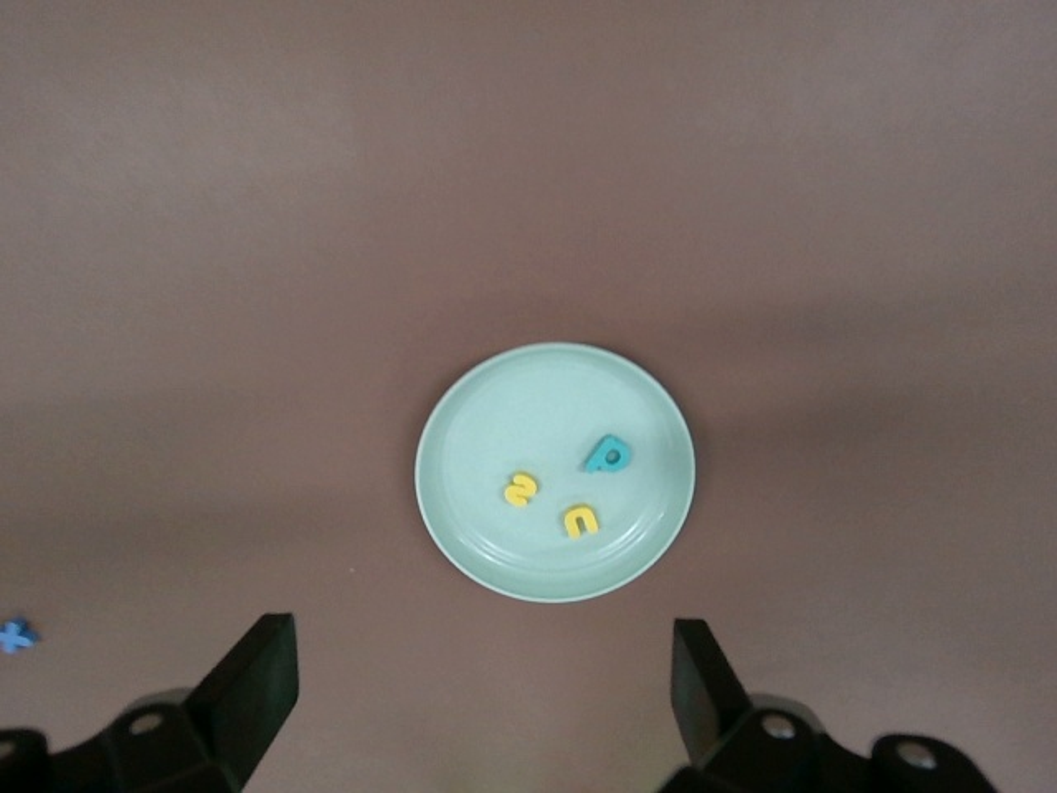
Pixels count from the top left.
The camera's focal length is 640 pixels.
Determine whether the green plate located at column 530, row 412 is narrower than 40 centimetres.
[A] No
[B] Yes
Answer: B
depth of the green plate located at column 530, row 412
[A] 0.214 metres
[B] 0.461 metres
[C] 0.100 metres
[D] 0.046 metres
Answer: B
